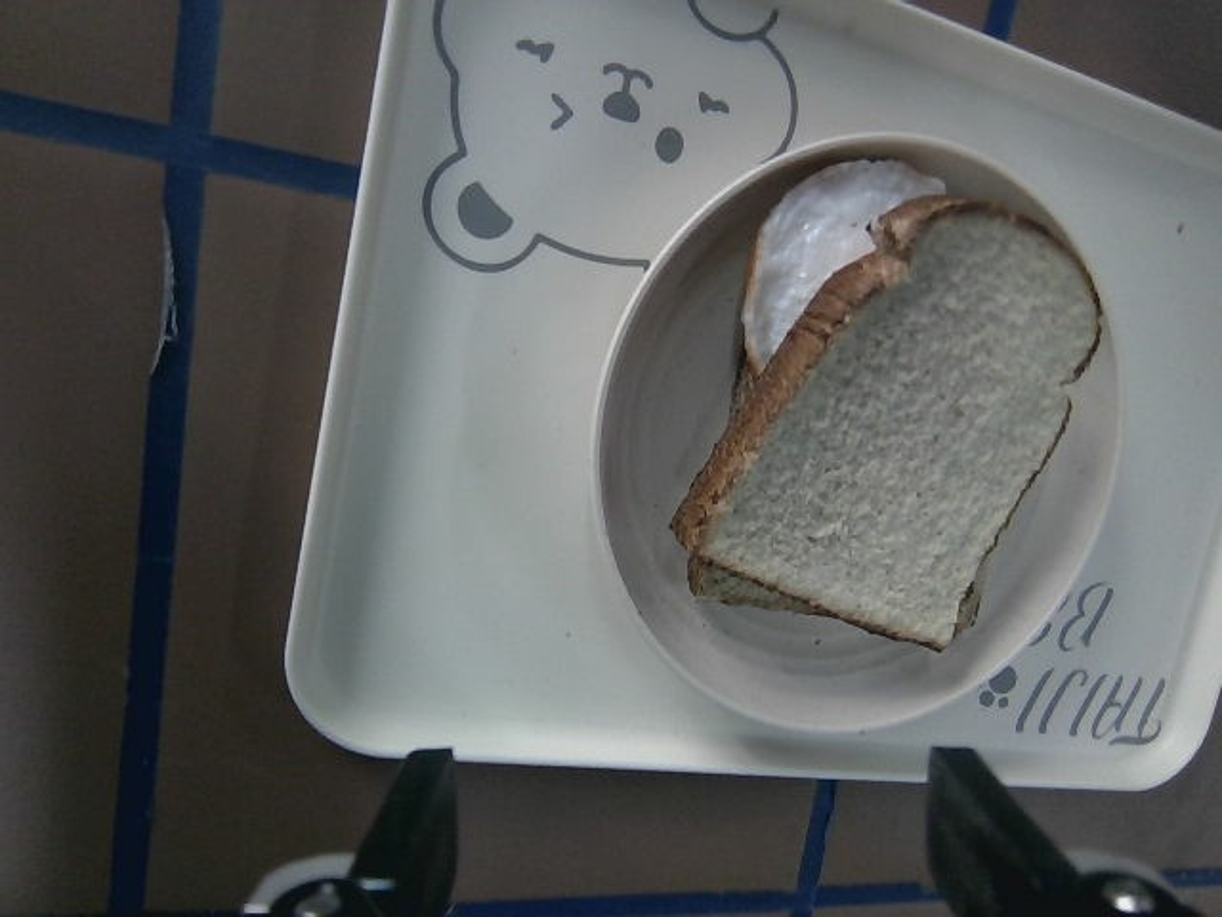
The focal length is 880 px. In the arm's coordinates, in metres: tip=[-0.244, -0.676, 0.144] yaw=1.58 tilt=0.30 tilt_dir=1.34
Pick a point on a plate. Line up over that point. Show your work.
Plate: at (787, 669)
Spot straight below the gripper: (531, 564)
Error right in the image ≈ 0.094 m
Error up in the image ≈ -0.047 m
Image right, in the arm's axes = (cos(yaw), sin(yaw)) = (cos(1.58), sin(1.58)) = (-0.009, 1.000)
Image up, in the arm's axes = (-sin(yaw), cos(yaw)) = (-1.000, -0.009)
Move = error right * image right + error up * image up = 0.094 * (-0.009, 1.000) + (-0.047) * (-1.000, -0.009) = (0.046, 0.094) m
New position = tip + move = (-0.244, -0.676) + (0.046, 0.094) = (-0.198, -0.582) m
Length of the move = sqrt(0.046^2 + 0.094^2) = 0.105 m
Lined up before moving (within 0.02 m)? 0.105 >= 0.02, so no
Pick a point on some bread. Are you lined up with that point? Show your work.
Bread: at (854, 495)
Spot straight below the gripper: (531, 564)
Error right in the image ≈ 0.085 m
Error up in the image ≈ 0.029 m
Image right, in the arm's axes = (cos(yaw), sin(yaw)) = (cos(1.58), sin(1.58)) = (-0.009, 1.000)
Image up, in the arm's axes = (-sin(yaw), cos(yaw)) = (-1.000, -0.009)
Move = error right * image right + error up * image up = 0.085 * (-0.009, 1.000) + 0.029 * (-1.000, -0.009) = (-0.030, 0.085) m
New position = tip + move = (-0.244, -0.676) + (-0.030, 0.085) = (-0.274, -0.591) m
Length of the move = sqrt((-0.030)^2 + 0.085^2) = 0.090 m
Lined up (within 0.02 m)? 0.090 >= 0.02, so no
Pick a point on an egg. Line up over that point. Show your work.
Egg: at (816, 230)
Spot straight below the gripper: (531, 564)
Error right in the image ≈ 0.082 m
Error up in the image ≈ 0.106 m
Image right, in the arm's axes = (cos(yaw), sin(yaw)) = (cos(1.58), sin(1.58)) = (-0.009, 1.000)
Image up, in the arm's axes = (-sin(yaw), cos(yaw)) = (-1.000, -0.009)
Move = error right * image right + error up * image up = 0.082 * (-0.009, 1.000) + 0.106 * (-1.000, -0.009) = (-0.107, 0.081) m
New position = tip + move = (-0.244, -0.676) + (-0.107, 0.081) = (-0.351, -0.595) m
Length of the move = sqrt((-0.107)^2 + 0.081^2) = 0.134 m
Lined up before moving (within 0.02 m)? 0.134 >= 0.02, so no
